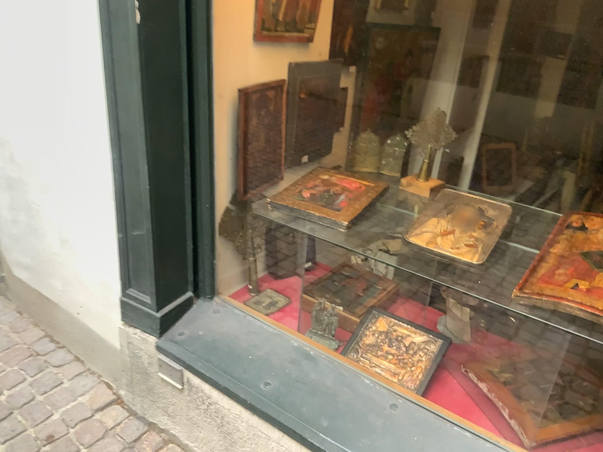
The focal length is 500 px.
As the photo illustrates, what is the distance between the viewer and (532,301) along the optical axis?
3.65 feet

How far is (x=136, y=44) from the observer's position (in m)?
1.31

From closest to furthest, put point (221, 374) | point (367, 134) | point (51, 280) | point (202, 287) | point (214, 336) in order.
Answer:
point (367, 134) → point (221, 374) → point (214, 336) → point (202, 287) → point (51, 280)

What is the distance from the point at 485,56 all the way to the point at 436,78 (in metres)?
0.12

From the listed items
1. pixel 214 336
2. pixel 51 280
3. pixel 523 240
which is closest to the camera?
pixel 523 240

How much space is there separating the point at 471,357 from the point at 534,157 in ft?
2.59

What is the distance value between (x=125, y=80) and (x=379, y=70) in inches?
28.2

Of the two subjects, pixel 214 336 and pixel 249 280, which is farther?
pixel 249 280

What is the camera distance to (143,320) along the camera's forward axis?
168 cm

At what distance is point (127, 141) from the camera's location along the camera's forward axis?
148 centimetres

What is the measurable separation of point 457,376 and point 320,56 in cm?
114

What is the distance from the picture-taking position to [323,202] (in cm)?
153

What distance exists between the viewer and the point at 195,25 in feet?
4.52

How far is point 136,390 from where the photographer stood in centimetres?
185

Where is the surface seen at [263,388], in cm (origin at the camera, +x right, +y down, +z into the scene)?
(-9, 46, 144)

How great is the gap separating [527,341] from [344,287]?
2.68 feet

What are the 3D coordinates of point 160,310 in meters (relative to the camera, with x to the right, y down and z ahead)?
(-0.44, 0.27, 1.62)

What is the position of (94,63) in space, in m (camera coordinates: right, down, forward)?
(-0.60, -0.48, 1.49)

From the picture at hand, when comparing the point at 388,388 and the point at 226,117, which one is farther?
the point at 226,117

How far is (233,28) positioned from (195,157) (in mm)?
391

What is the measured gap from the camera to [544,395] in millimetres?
1174

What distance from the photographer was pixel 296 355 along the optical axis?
153cm
